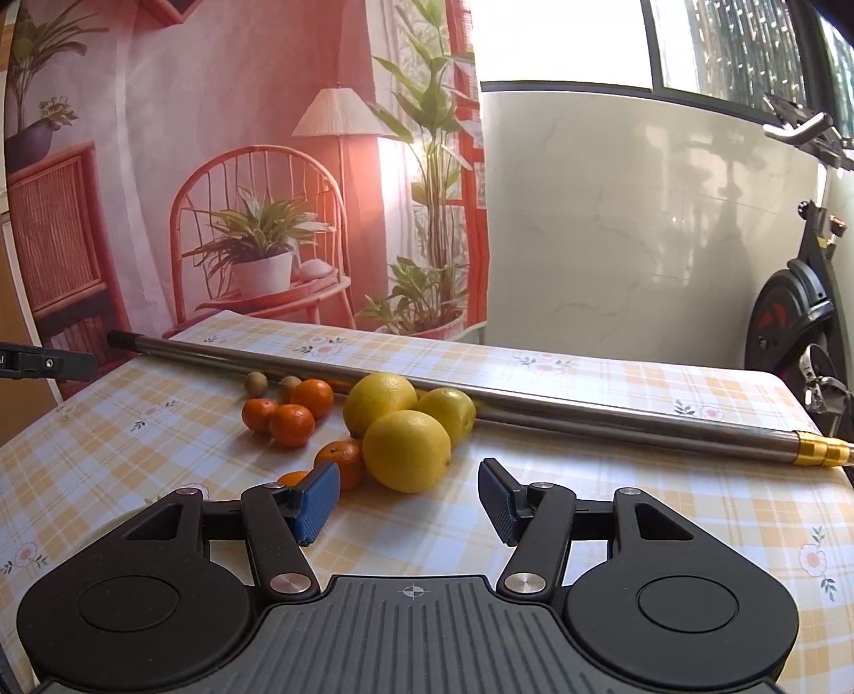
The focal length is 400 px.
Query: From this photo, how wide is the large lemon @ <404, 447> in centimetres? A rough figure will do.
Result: 6
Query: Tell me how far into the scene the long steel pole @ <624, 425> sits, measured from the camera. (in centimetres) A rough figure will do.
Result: 28
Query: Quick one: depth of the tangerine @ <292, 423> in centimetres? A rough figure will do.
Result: 32
